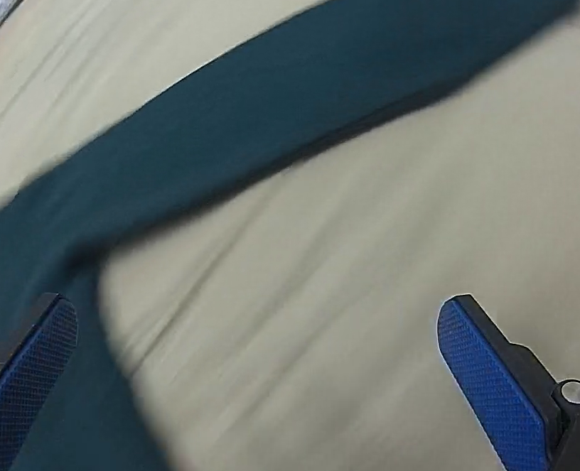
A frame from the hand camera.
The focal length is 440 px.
[request] How far would I have to move to get from the surface at (436, 465) to the surface at (485, 415) in a straight line?
[reply] roughly 78 millimeters
[request] Depth reading at the surface at (433, 371)?
[reply] roughly 165 millimeters
[request] The surface at (541, 138) or the surface at (471, 437), which one's closer?
[reply] the surface at (471, 437)
[request] which of the surface at (234, 289) and the surface at (436, 465) does the camera see from farther away
[reply] the surface at (234, 289)
[request] Is the surface at (397, 380) more in the foreground than the surface at (485, 415)? Write 1 for yes and 0 for no.
[reply] 0
